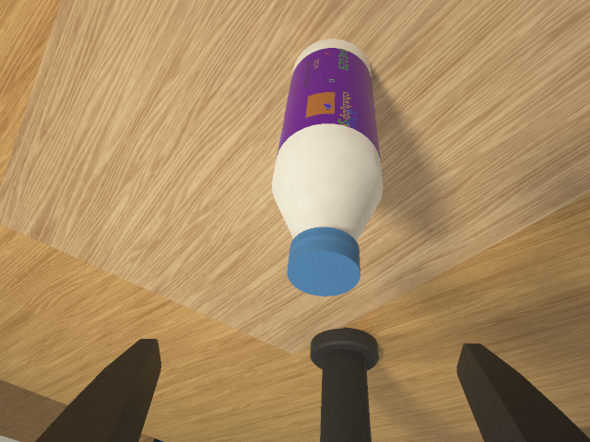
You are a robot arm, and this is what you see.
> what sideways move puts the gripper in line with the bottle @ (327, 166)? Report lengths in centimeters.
right: 1.0
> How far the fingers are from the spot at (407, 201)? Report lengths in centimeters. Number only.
25.8
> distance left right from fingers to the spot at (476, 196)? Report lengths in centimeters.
right: 15.4
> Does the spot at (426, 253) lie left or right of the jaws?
right
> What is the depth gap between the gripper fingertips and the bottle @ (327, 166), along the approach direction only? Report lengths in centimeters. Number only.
7.3
